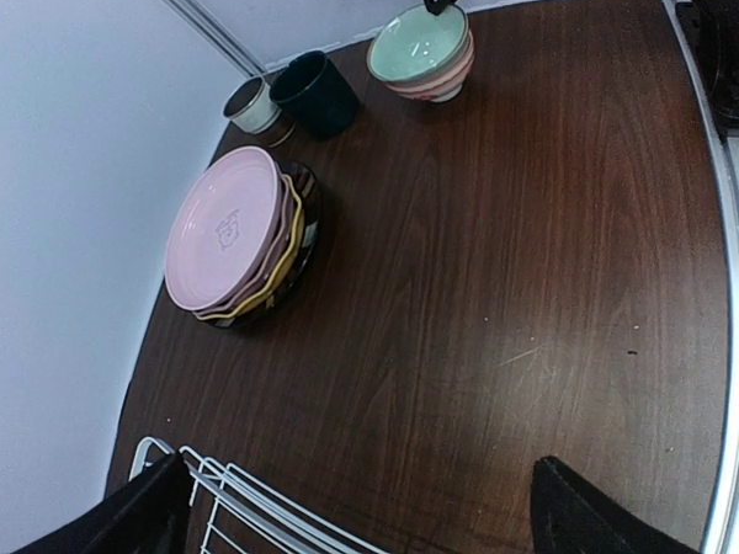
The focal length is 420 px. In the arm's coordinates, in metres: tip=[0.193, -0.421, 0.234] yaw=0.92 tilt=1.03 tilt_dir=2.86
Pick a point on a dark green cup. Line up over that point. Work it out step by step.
Dark green cup: pixel (310, 91)
Spot straight below the gripper: (519, 472)
Gap right in the picture ≈ -0.145 m
Gap up in the picture ≈ 0.397 m
Picture right, in the arm's axes = (cos(yaw), sin(yaw)) = (cos(0.92), sin(0.92)) = (0.606, 0.796)
Picture up, in the arm's axes = (-sin(yaw), cos(yaw)) = (-0.796, 0.606)
Move = gap right · picture right + gap up · picture up = -0.145 · (0.606, 0.796) + 0.397 · (-0.796, 0.606) = (-0.404, 0.125) m
Goal = tip + move = (0.193, -0.421) + (-0.404, 0.125) = (-0.211, -0.296) m
Distance to move = √((-0.404)² + 0.125²) = 0.423 m
Lined up before the move (within 0.02 m)? 0.423 ≥ 0.02, so no
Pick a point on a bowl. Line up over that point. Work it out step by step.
Bowl: pixel (414, 46)
Spot straight below the gripper: (519, 472)
Gap right in the picture ≈ -0.019 m
Gap up in the picture ≈ 0.421 m
Picture right, in the arm's axes = (cos(yaw), sin(yaw)) = (cos(0.92), sin(0.92)) = (0.606, 0.796)
Picture up, in the arm's axes = (-sin(yaw), cos(yaw)) = (-0.796, 0.606)
Move = gap right · picture right + gap up · picture up = -0.019 · (0.606, 0.796) + 0.421 · (-0.796, 0.606) = (-0.347, 0.240) m
Goal = tip + move = (0.193, -0.421) + (-0.347, 0.240) = (-0.154, -0.181) m
Distance to move = √((-0.347)² + 0.240²) = 0.422 m
Lined up before the move (within 0.02 m)? 0.422 ≥ 0.02, so no
